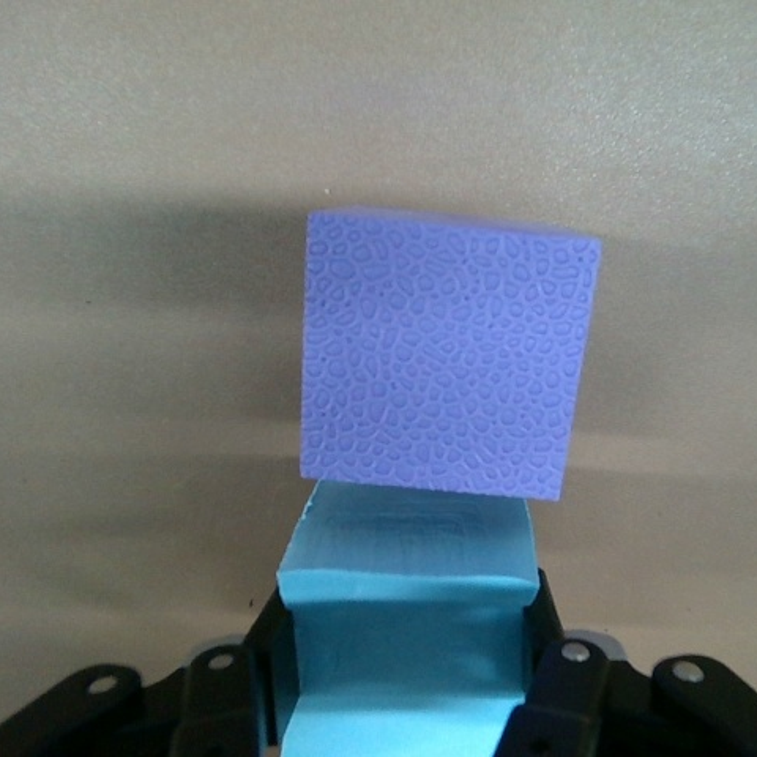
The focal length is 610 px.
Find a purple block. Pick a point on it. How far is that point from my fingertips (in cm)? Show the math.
Where the fingertips would meet: pixel (414, 603), depth ~ 16.4 cm
Purple block: pixel (445, 322), depth ~ 12.5 cm
Forward = object depth - fingertip depth = 12.5 - 16.4 = -3.9 cm
Right of the fingertips ~ 0.9 cm
Down from the fingertips ~ -7.2 cm
Total distance = sqrt(forward**2 + right**2 + down**2) = sqrt((-3.9)**2 + 0.9**2 + (-7.2)**2) = 8.2 cm
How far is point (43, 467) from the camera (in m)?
0.203
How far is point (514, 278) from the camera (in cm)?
12.3
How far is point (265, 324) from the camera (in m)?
0.187
